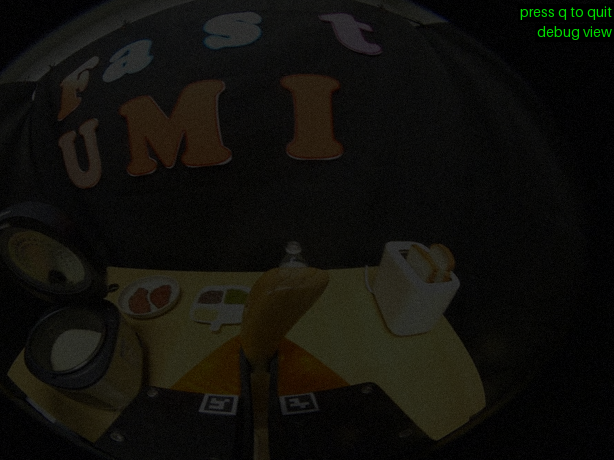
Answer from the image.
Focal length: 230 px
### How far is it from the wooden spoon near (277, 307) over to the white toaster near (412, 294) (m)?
0.387 metres

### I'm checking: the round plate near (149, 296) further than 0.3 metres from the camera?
Yes

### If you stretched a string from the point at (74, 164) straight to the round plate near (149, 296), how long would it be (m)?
0.679 metres

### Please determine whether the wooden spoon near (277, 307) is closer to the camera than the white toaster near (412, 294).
Yes

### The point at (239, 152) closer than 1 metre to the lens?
Yes

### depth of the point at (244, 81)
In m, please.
0.487 metres

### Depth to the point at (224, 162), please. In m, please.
0.582 metres

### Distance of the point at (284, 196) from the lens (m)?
0.645 metres

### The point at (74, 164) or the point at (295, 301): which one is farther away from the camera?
The point at (74, 164)

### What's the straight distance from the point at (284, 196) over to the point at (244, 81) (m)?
0.414 metres

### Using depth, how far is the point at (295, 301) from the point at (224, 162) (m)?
0.598 metres

